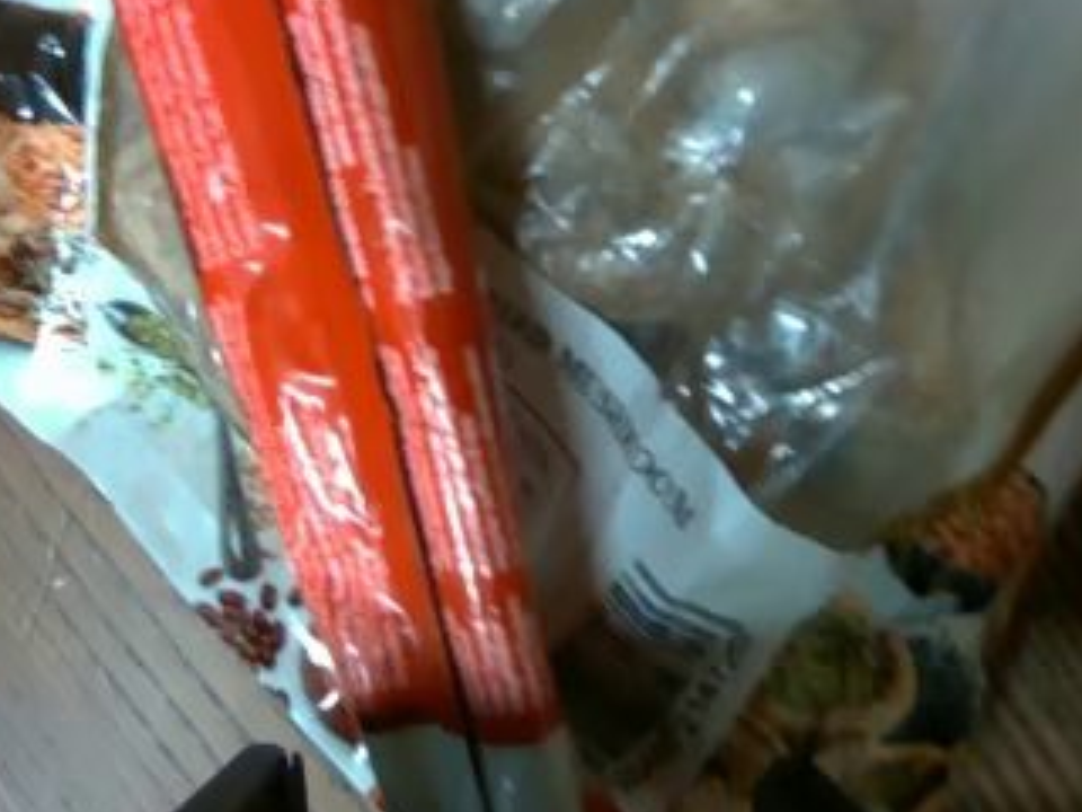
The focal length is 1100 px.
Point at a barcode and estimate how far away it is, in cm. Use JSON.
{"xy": [650, 661], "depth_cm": 9.5}
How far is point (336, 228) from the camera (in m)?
0.083
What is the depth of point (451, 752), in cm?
9.1
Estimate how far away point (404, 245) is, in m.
0.082
